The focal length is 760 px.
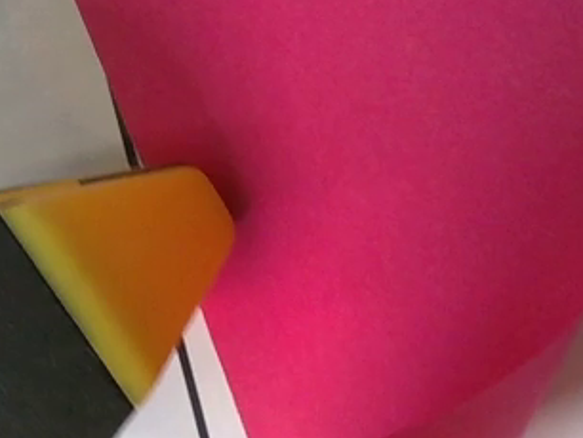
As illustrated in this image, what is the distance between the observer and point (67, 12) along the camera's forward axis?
165 mm

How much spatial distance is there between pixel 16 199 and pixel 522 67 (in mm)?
75

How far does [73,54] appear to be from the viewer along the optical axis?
0.168m

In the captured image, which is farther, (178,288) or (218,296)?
(218,296)

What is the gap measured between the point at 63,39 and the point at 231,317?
74 mm

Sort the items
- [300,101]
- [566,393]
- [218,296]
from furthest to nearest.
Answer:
[218,296]
[300,101]
[566,393]

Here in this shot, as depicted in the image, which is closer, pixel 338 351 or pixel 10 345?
pixel 10 345

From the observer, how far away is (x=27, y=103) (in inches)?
7.42

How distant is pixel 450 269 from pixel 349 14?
0.039 m

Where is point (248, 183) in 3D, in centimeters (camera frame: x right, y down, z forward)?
(-0.8, -0.6, 13.6)

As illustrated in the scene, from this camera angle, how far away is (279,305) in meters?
0.138

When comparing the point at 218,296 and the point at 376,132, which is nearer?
the point at 376,132

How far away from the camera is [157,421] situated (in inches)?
7.12

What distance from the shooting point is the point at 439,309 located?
0.113 m

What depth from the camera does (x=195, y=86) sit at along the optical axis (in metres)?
0.140

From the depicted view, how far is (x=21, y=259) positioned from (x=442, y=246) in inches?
2.37

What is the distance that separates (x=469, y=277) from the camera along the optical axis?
0.354 feet

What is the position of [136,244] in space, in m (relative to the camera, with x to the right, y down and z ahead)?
(-0.024, 0.004, 0.116)

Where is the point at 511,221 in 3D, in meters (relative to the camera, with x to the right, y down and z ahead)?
(0.029, 0.001, 0.102)

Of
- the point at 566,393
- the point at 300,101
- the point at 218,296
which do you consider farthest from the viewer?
the point at 218,296

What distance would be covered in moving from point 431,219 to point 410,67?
2.1 cm

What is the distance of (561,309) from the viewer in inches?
3.92
